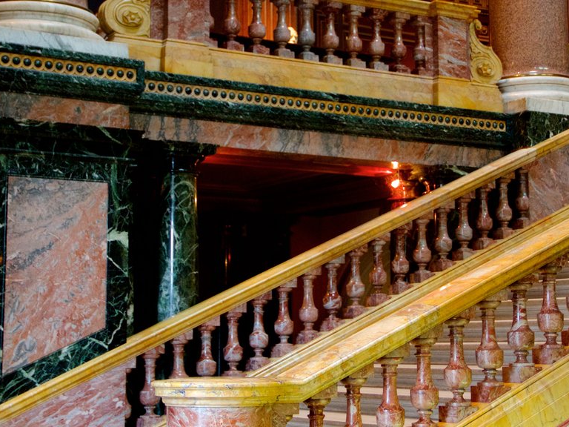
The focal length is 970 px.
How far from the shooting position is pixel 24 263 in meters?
5.43

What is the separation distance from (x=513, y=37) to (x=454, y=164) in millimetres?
1257

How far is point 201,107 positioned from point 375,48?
1.63 metres

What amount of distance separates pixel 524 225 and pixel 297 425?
7.51ft

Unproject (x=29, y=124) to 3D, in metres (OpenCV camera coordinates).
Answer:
(-1.43, -0.50, 5.48)

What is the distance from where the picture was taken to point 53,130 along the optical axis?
219 inches

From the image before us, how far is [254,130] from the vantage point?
6.64 m

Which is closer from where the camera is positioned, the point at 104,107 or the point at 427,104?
the point at 104,107

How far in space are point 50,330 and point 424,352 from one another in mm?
2601

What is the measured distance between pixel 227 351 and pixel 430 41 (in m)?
3.32

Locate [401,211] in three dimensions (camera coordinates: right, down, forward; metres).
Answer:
(0.72, -0.01, 5.94)

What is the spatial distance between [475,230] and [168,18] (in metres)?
3.20

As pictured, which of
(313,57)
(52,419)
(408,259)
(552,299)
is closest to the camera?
(552,299)

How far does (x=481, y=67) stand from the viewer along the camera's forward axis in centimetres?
775

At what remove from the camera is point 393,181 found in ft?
26.8

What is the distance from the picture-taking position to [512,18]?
25.8 ft

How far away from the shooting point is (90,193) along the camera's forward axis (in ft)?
18.6

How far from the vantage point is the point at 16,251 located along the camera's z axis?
542cm

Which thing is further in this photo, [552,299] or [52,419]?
[52,419]

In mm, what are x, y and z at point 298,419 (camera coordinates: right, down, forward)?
(81, 1155, 5437)

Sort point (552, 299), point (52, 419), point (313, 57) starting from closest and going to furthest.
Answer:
point (552, 299), point (52, 419), point (313, 57)

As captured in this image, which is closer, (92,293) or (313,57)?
(92,293)

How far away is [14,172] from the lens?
545cm
